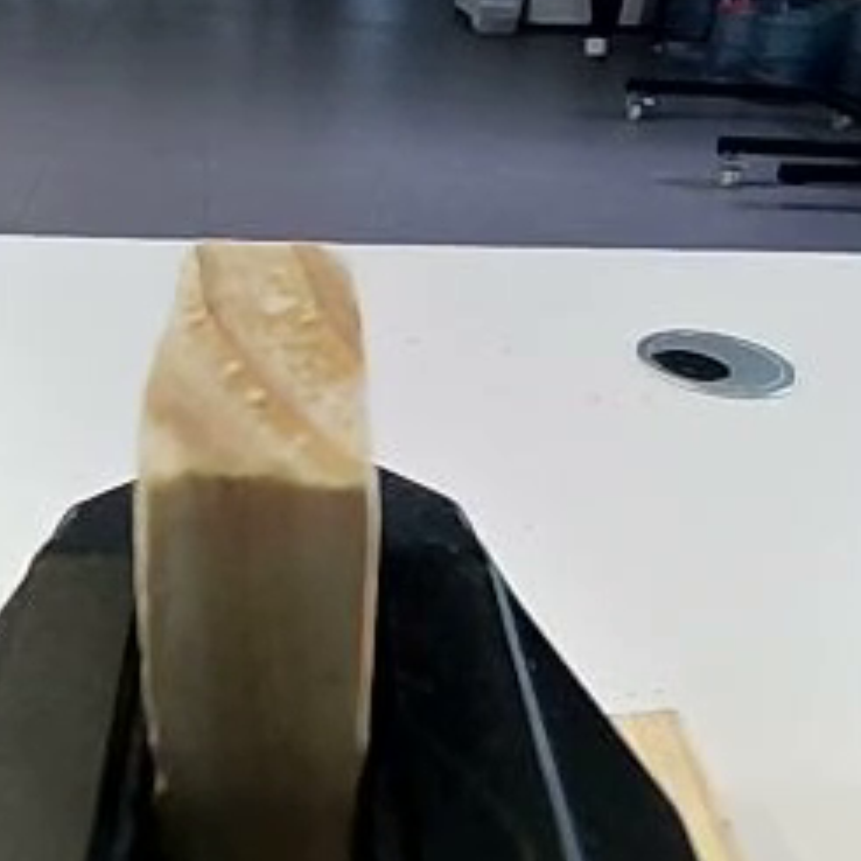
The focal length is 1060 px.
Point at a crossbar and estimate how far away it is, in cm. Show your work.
Pixel: (257, 649)
Edge pixels: (145, 707), (369, 707)
Span in the image = 369 - 145 = 224 px
Actual span ~ 1.3 cm
Distance = focal length * actual span / span in the image = 1060 * 1.3 / 224 = 6.2 cm
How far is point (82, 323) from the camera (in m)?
0.418
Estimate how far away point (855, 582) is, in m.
0.297
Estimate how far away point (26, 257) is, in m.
0.472
